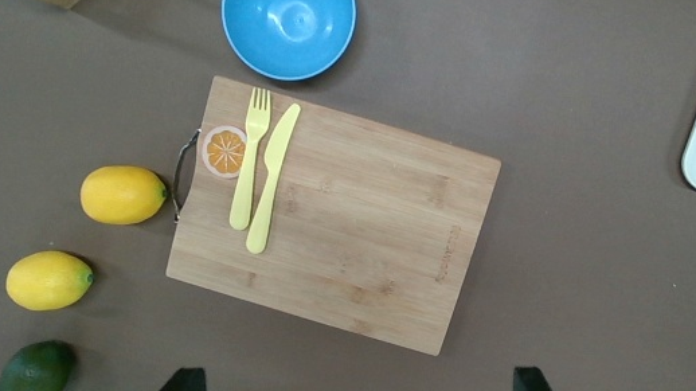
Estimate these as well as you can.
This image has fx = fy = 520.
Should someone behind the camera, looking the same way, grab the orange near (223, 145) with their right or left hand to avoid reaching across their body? left
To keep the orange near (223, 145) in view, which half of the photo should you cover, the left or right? right
